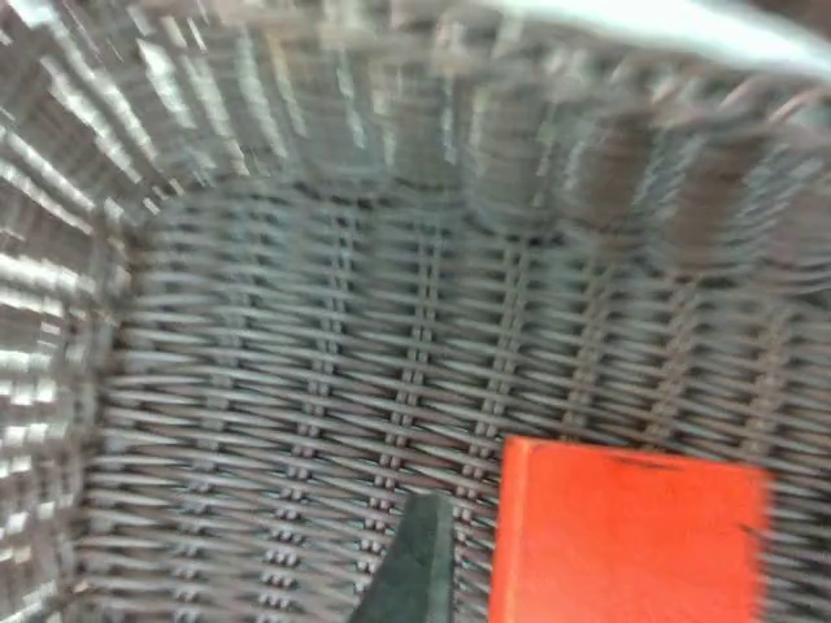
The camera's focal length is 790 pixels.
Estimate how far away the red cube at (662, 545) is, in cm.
14.8
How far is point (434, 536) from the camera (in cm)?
9.9
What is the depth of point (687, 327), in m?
0.20
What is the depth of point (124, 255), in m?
0.20
